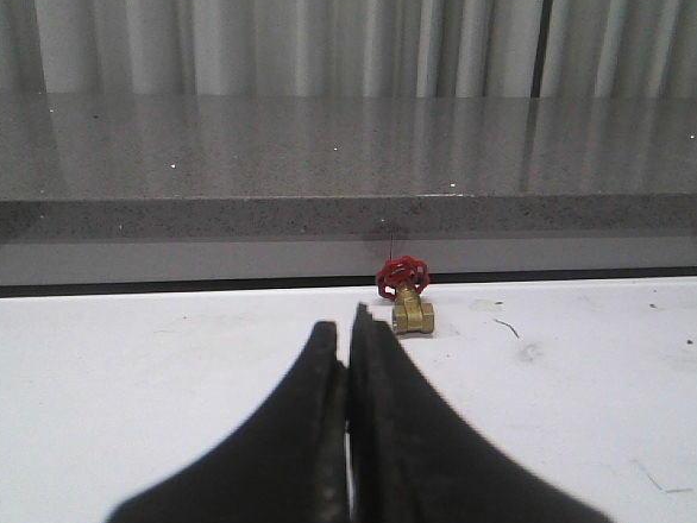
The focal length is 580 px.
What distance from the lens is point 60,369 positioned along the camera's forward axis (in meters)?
0.453

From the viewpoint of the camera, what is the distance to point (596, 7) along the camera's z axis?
1191 millimetres

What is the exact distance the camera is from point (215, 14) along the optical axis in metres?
1.060

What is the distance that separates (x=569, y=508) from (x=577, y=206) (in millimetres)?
553

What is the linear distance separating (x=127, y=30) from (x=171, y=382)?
0.861 metres

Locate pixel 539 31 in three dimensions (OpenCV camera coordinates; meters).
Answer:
(0.400, -0.483, 1.202)

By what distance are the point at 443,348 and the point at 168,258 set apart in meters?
0.272

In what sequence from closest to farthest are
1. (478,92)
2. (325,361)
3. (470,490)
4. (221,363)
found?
(470,490) < (325,361) < (221,363) < (478,92)

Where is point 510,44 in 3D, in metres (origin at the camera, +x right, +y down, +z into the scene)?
(0.335, -0.448, 1.185)

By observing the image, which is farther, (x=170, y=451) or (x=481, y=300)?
(x=481, y=300)

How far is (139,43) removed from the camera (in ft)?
3.530

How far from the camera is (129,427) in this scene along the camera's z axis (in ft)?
1.298

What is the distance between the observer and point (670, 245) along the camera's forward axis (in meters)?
0.604

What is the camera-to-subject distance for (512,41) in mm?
1182

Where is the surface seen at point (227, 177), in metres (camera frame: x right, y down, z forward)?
(-0.125, -0.087, 0.601)

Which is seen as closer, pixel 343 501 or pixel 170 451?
pixel 343 501

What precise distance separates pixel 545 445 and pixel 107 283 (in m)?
0.416

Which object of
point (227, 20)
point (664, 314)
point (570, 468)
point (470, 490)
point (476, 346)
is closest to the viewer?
point (470, 490)

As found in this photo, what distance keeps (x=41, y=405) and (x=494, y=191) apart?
0.423m

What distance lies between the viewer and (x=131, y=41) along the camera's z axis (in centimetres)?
107.3

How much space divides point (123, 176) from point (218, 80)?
0.577 meters

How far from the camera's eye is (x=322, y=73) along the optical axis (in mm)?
1159

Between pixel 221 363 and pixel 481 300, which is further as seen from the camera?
pixel 481 300
